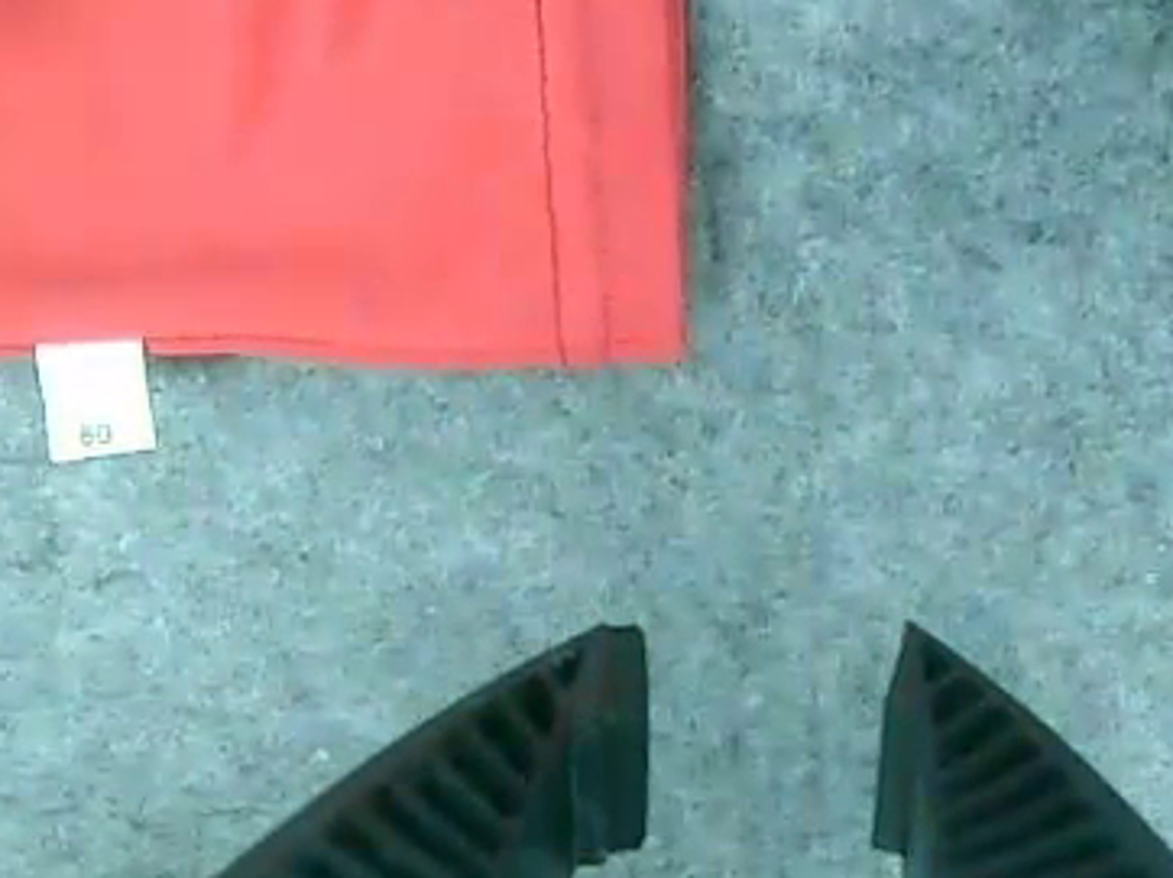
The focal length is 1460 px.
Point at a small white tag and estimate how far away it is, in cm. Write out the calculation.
Position in the image: (92, 393)
Opposite edges: (88, 345), (103, 457)
Span in the image = √((103 - 88)² + (457 - 345)²) = 113 px
Actual span ≈ 1.7 cm
Distance = focal length · actual span / span in the image = 1460 · 1.7 / 113 = 22.0 cm
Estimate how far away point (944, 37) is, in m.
0.210
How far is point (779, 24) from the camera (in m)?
0.208
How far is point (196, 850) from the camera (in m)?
0.239
